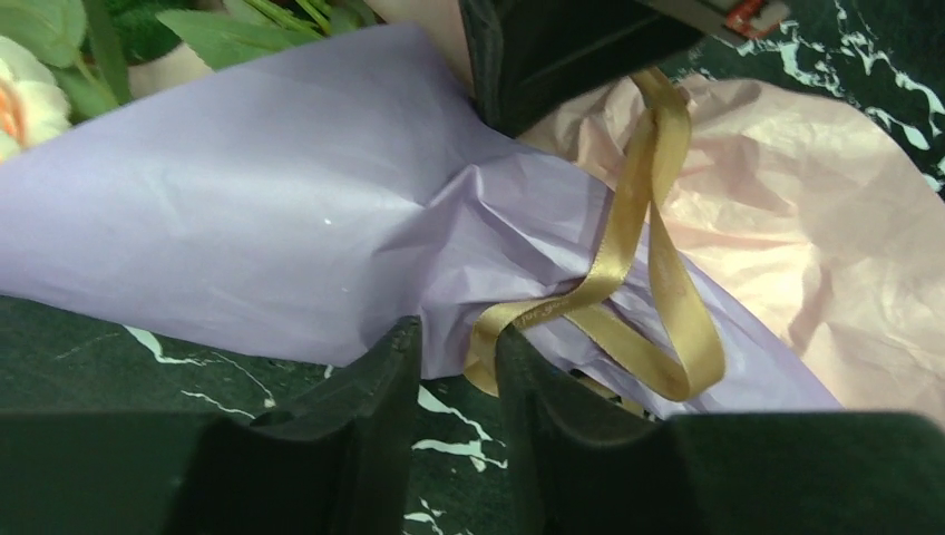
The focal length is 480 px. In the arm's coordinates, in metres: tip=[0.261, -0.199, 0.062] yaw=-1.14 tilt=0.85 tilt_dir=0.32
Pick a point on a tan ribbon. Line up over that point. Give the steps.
Tan ribbon: at (680, 378)
Going straight down, the gripper lands at: (456, 329)
Offset right in the picture ≈ 0.058 m
Offset up in the picture ≈ -0.011 m
Picture right, in the arm's axes = (cos(yaw), sin(yaw)) = (cos(-1.14), sin(-1.14)) = (0.418, -0.909)
Picture up, in the arm's axes = (-sin(yaw), cos(yaw)) = (0.909, 0.418)
Move = offset right × picture right + offset up × picture up = 0.058 × (0.418, -0.909) + (-0.011) × (0.909, 0.418) = (0.014, -0.057) m
New position = tip + move = (0.261, -0.199) + (0.014, -0.057) = (0.275, -0.256) m
Distance to move = √(0.014² + (-0.057)²) = 0.059 m
Already lined up (within 0.02 m)? 0.059 ≥ 0.02, so no
